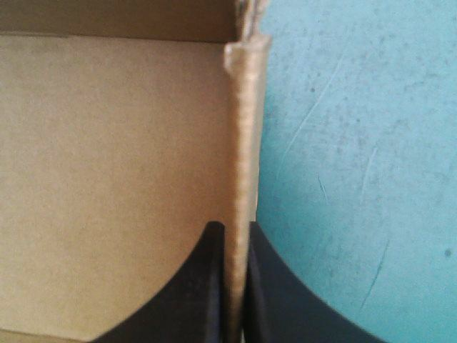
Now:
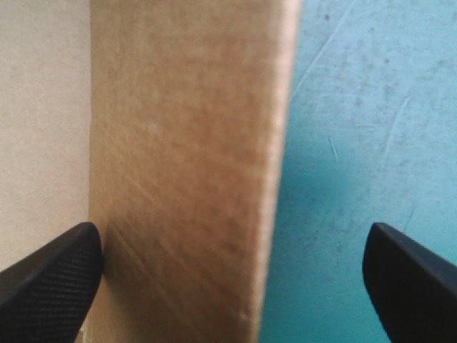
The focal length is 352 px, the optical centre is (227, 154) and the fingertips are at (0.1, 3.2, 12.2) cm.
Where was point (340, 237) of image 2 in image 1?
[331, 262]
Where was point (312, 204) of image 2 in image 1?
[307, 233]
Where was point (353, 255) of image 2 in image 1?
[342, 279]
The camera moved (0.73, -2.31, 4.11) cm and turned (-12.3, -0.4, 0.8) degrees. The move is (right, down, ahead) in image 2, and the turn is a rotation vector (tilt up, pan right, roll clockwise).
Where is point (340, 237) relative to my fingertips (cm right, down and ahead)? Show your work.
In image 1: (331, 262)
Lens distortion: small
With the camera's turn undone = (331, 262) rotated by (12.3, 0.4, -0.8) degrees = (330, 182)
Parallax in y = 182 − 237 = -55 px
Pixels from centre = 182 − 154 = 28 px
Depth = (focal length × move down − pixels from centre × move ahead) / parallax = (352 × (-2.31) − 28 × 4.11) / (-55) = (-813.12 − 115.08) / (-55) = -928.2 / (-55) = 16.9 cm
Right of the camera = (x − centre x) × depth / focal length = (340 − 227) × 16.9 / 352 = 5.4 cm
Down from the camera = (y − centre y) × depth / focal length = (237 − 154) × 16.9 / 352 = 4.0 cm
Offset = (right, down, depth) − fingertips = (5.4, 4.0, 16.9) − (0.1, 3.2, 12.2) = (5.3, 0.8, 4.7) cm
Is that point where the fingertips would close? no
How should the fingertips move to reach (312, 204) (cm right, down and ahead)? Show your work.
In image 1: (307, 233)
Lens distortion: small
With the camera's turn undone = (307, 233) rotated by (12.3, 0.4, -0.8) degrees = (308, 155)
Parallax in y = 155 − 204 = -49 px
Pixels from centre = 155 − 154 = 1 px
Depth = (focal length × move down − pixels from centre × move ahead) / parallax = (352 × (-2.31) − 1 × 4.11) / (-49) = (-813.12 − 4.11) / (-49) = -817.23 / (-49) = 16.7 cm
Right of the camera = (x − centre x) × depth / focal length = (312 − 227) × 16.7 / 352 = 4.0 cm
Down from the camera = (y − centre y) × depth / focal length = (204 − 154) × 16.7 / 352 = 2.4 cm
Offset = (right, down, depth) − fingertips = (4.0, 2.4, 16.7) − (0.1, 3.2, 12.2) = (3.9, -0.8, 4.5) cm
Is that point where the fingertips would close? no
